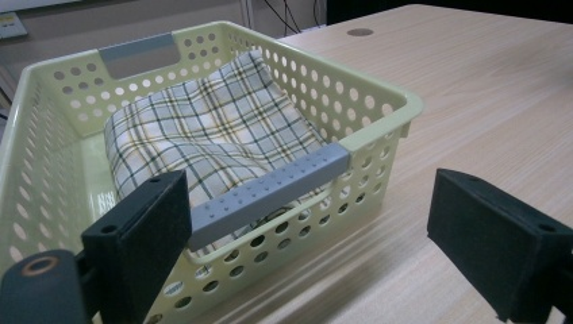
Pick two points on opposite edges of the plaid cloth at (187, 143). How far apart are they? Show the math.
True size ≈ 14.6 cm
Opposite edges: (114, 176), (288, 99)
Size in pixels = √((288 − 114)² + (176 − 99)²) = 190 px
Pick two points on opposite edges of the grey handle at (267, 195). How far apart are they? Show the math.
True size ≈ 1.5 cm
Opposite edges: (258, 178), (274, 209)
Size in pixels = √((274 − 258)² + (209 − 178)²) = 35 px
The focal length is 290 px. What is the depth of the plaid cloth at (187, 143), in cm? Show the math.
Distance = focal length × true size ÷ size in pixels = 290 × 14.6 ÷ 190 = 22.3 cm
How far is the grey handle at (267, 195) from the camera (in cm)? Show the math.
Distance = focal length × true size ÷ size in pixels = 290 × 1.5 ÷ 35 = 12.4 cm
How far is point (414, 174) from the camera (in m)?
0.237
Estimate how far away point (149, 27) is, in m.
1.441
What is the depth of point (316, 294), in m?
0.167
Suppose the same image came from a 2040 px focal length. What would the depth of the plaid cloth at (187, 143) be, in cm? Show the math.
Distance = focal length × true size ÷ size in pixels = 2040 × 14.6 ÷ 190 = 156.8 cm
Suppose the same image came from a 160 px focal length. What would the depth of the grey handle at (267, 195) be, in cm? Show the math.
Distance = focal length × true size ÷ size in pixels = 160 × 1.5 ÷ 35 = 6.9 cm
